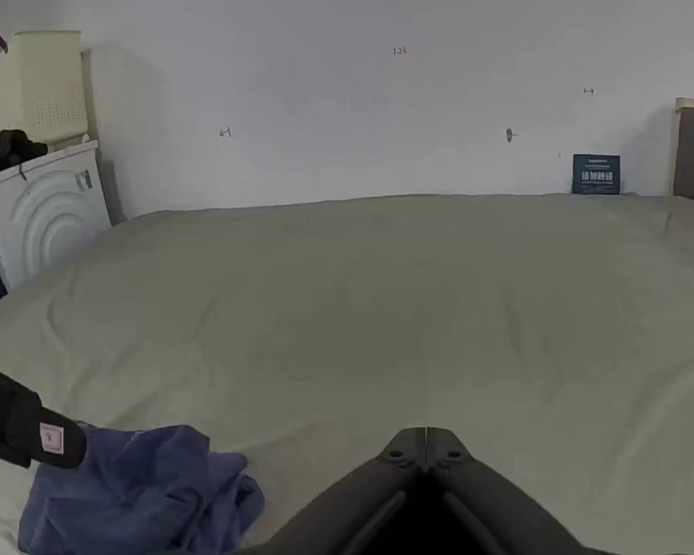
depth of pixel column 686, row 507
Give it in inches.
6.9
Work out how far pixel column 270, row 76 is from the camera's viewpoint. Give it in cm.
115.4
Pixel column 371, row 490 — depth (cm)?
7.7
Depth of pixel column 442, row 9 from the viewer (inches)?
36.9
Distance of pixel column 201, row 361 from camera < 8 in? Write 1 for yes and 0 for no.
0
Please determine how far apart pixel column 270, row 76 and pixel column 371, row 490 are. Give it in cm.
132.8
